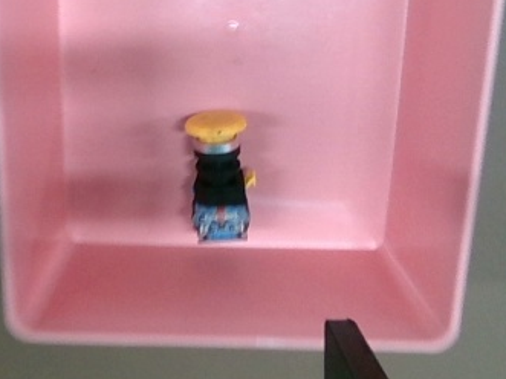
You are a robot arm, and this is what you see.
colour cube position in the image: not in this picture
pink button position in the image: not visible
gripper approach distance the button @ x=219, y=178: 20.5 cm
